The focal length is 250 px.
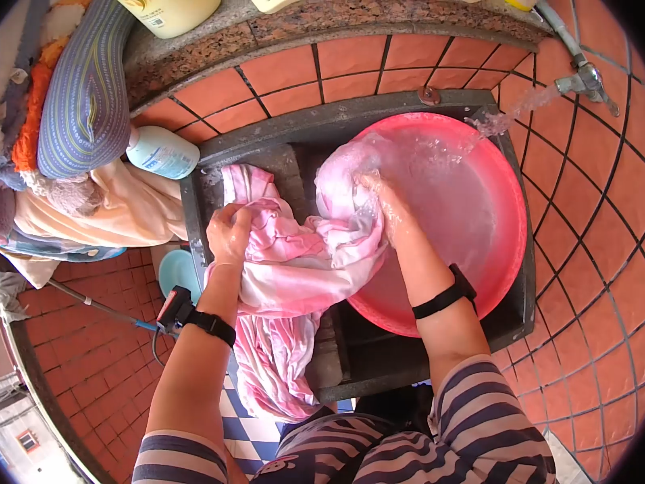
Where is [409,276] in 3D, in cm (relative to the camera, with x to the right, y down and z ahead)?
(12.9, 5.0, 34.7)

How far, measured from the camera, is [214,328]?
0.28 m

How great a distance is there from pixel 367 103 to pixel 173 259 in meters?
1.15

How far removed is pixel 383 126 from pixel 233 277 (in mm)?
373

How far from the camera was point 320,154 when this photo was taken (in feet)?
1.71

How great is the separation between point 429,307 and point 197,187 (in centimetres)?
45.7

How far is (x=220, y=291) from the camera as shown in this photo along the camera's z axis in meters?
0.32

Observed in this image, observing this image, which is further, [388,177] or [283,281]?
[388,177]

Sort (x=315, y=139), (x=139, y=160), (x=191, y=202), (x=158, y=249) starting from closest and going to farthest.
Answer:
(x=139, y=160) < (x=191, y=202) < (x=315, y=139) < (x=158, y=249)

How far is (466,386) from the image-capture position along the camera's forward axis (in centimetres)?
20.0

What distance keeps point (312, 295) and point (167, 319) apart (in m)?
0.21

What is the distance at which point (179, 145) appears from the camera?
1.137 feet

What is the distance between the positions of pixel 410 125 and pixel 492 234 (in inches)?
12.35

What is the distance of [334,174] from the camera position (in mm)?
377

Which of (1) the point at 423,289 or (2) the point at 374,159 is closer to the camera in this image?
(1) the point at 423,289

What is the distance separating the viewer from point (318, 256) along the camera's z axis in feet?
1.25

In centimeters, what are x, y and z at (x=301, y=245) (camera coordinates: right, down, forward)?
(-3.2, 0.5, 36.9)

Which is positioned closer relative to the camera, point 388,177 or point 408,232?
point 408,232

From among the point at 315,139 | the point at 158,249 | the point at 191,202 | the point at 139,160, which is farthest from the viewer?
the point at 158,249

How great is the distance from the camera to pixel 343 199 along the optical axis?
37.5 cm

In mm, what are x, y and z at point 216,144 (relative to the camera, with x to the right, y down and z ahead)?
(-204, -189, 421)

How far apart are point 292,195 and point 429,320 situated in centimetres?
32.3

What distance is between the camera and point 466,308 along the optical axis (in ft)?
0.94
